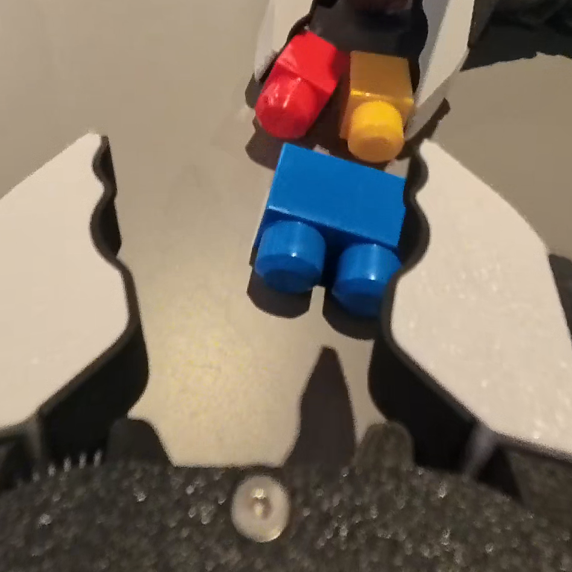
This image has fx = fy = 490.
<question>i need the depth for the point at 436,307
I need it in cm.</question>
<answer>8.1 centimetres, roughly.</answer>
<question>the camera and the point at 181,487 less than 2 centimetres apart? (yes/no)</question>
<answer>no</answer>
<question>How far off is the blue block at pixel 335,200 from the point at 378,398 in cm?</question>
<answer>Roughly 12.5 centimetres.</answer>
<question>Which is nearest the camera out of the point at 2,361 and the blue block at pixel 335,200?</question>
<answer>The point at 2,361, it seems.</answer>
